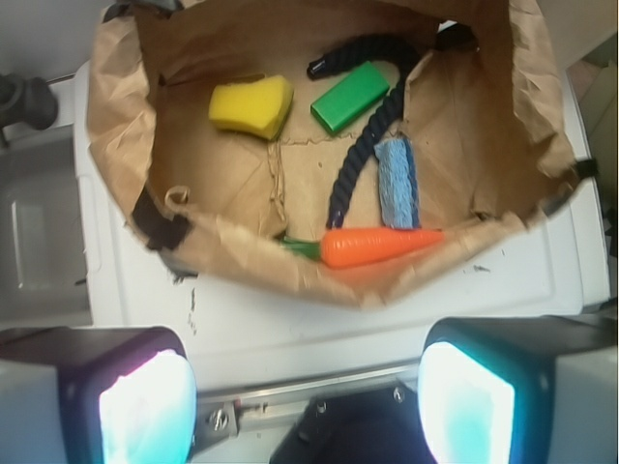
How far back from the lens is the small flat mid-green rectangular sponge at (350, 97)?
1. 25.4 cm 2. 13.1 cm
1.
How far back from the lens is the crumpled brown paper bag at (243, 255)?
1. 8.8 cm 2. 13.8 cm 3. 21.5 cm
2.
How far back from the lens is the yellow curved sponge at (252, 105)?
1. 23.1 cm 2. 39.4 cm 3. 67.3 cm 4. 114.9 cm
1.
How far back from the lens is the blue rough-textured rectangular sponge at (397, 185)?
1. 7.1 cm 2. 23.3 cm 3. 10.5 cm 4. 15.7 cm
2.
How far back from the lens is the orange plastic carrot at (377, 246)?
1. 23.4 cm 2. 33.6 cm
1.
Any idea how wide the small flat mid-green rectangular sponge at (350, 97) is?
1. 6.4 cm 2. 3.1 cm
2.
